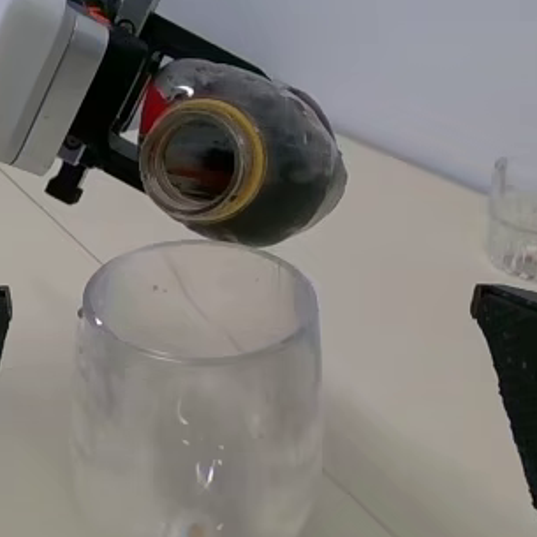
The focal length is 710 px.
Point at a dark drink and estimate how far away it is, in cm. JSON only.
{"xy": [296, 180], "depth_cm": 17.8}
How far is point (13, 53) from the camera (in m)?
0.181
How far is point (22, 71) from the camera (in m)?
0.185
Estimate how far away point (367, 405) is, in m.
0.409
